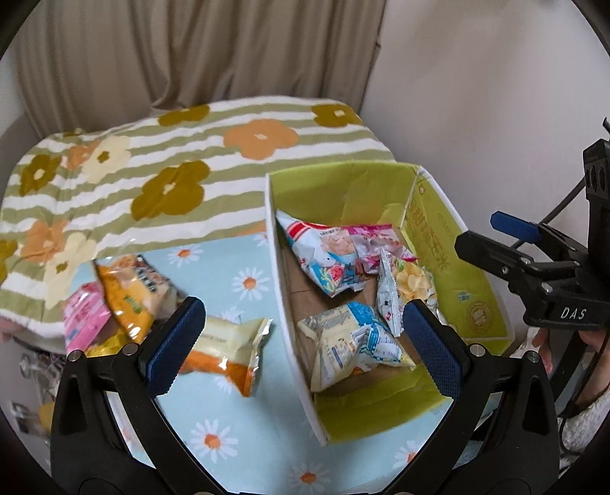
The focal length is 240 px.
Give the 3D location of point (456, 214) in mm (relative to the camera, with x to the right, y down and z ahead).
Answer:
(220, -29, 289)

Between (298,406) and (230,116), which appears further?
(230,116)

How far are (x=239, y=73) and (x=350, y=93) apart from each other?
0.629 meters

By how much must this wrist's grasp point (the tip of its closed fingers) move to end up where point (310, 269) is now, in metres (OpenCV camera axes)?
(0.007, 0.007, 0.149)

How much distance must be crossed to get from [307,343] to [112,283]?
0.266m

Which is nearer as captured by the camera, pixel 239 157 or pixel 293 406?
pixel 293 406

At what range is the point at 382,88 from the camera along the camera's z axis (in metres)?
1.013

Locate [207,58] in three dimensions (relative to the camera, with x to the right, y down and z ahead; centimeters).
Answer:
(-47.4, -86.1, 82.6)

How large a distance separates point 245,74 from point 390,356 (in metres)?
1.289

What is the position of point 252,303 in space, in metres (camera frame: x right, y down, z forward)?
(-0.077, 0.100, 0.324)

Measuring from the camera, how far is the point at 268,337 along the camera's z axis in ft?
0.973

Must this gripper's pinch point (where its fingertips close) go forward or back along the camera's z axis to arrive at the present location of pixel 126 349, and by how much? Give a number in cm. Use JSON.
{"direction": "back", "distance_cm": 7.1}

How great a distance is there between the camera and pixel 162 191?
0.667 metres

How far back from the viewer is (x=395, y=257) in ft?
0.982

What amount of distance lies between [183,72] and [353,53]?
890mm

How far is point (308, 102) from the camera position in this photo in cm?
111.2

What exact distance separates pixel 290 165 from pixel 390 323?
0.662m

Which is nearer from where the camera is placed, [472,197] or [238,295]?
[238,295]

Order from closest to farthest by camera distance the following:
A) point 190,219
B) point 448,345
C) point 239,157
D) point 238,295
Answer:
point 448,345 < point 238,295 < point 190,219 < point 239,157

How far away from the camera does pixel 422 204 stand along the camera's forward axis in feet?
1.171

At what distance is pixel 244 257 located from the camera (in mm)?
369

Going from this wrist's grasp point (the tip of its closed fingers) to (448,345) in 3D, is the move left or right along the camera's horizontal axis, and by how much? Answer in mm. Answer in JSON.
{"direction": "right", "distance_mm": 54}

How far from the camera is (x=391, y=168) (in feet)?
1.141

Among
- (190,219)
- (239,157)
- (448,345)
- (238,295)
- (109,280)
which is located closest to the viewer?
(448,345)

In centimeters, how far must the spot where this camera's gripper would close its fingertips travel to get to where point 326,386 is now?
15.2

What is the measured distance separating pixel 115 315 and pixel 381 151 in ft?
3.211

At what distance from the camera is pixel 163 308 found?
243mm
